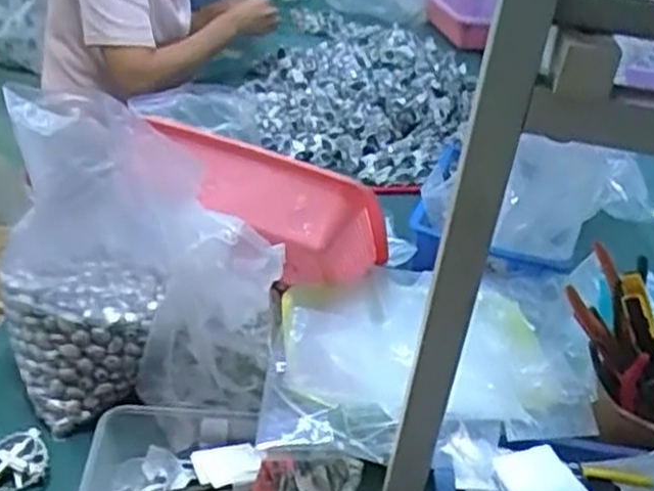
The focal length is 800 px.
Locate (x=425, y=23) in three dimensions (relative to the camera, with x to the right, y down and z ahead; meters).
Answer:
(0.226, -0.510, 1.831)

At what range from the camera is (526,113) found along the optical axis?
470mm

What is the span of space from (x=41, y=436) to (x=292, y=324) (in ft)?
0.866

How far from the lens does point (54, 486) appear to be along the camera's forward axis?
2.331 ft

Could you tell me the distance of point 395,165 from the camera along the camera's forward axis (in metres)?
1.339

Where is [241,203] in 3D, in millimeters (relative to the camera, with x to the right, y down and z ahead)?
(-108, -54, 1005)

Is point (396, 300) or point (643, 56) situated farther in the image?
point (643, 56)

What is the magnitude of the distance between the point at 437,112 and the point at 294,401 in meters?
0.803

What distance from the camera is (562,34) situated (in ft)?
1.484

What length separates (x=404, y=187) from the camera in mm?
1314

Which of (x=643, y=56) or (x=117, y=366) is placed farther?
(x=643, y=56)

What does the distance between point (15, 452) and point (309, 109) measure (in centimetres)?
84.0

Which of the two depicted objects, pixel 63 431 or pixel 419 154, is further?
pixel 419 154

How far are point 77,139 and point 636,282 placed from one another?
0.524 meters

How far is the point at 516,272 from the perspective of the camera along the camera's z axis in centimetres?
98.2

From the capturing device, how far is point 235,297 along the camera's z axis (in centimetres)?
72.0

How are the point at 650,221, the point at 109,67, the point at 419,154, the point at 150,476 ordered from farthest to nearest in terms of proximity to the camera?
the point at 109,67, the point at 419,154, the point at 650,221, the point at 150,476

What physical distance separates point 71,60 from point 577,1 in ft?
7.257

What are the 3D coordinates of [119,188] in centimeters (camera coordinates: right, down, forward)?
(-19.4, -5.3, 73.9)

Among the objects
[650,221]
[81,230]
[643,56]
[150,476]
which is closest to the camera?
[150,476]

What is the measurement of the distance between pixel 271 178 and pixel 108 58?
1299 mm

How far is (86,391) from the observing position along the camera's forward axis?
2.539 feet

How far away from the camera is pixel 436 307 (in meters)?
0.553
